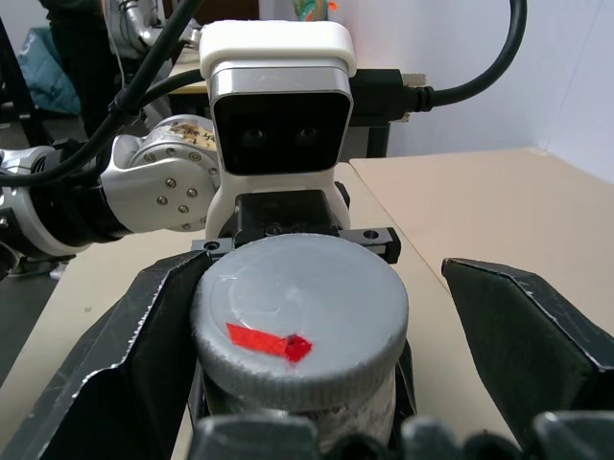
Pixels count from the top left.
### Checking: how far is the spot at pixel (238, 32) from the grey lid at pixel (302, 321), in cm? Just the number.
8.3

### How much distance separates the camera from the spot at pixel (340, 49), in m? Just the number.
0.108

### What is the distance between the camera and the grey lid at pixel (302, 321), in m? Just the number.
0.072

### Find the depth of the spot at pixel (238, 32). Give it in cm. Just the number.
10.6

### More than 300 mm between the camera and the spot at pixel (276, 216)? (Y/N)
N.

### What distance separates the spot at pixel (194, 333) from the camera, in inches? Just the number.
2.9

